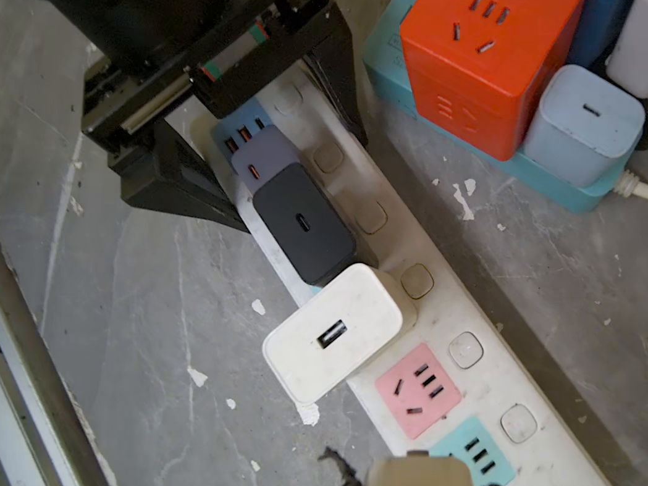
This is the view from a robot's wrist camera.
* **depth to the spot at (288,27) (mm):** 192
* **the spot at (642,244) distance from viewpoint (mm):** 205
* **est. distance the spot at (538,127) to the spot at (642,244) (mm):** 102
* **the spot at (621,259) range from camera (mm):** 208
* **viewer distance to the spot at (214,455) (mm):** 264
